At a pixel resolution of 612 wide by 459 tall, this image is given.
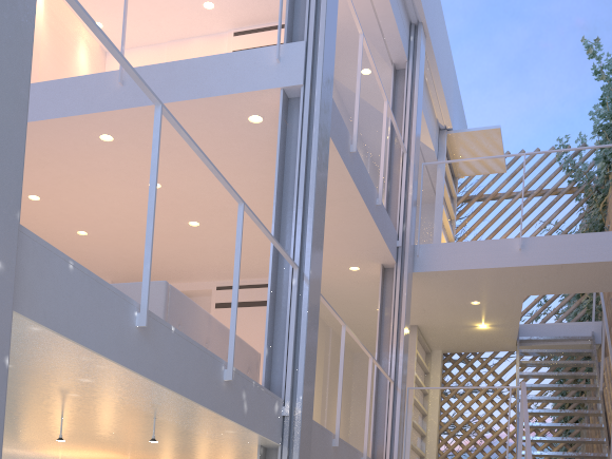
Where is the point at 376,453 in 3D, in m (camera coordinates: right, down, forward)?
(0.41, 1.22, 4.87)

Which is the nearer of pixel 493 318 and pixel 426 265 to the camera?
pixel 426 265

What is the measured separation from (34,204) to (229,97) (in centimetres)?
152

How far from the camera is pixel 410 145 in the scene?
545 cm

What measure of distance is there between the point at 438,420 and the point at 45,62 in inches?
146

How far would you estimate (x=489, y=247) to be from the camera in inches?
206

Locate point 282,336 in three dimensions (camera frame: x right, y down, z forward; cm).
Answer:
(-9, 38, 329)

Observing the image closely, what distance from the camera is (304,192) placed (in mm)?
3402

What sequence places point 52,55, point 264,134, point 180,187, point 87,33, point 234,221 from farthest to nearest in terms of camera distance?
point 87,33, point 52,55, point 234,221, point 180,187, point 264,134

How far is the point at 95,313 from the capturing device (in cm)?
191

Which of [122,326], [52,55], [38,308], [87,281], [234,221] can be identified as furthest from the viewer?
[52,55]

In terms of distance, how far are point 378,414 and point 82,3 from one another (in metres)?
2.72

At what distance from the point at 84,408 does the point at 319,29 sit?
69.2 inches

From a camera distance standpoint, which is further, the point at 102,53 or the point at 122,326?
the point at 102,53

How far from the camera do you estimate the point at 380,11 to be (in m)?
5.22

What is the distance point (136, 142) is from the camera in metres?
4.01

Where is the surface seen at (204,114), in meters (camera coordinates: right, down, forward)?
(-0.41, -0.43, 3.77)

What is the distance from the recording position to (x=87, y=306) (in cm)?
188

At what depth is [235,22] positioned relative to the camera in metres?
5.35

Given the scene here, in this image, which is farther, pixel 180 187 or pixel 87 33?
pixel 87 33

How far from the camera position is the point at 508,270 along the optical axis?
5.22 meters

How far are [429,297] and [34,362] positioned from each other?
396 centimetres

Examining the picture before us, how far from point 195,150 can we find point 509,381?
192 inches
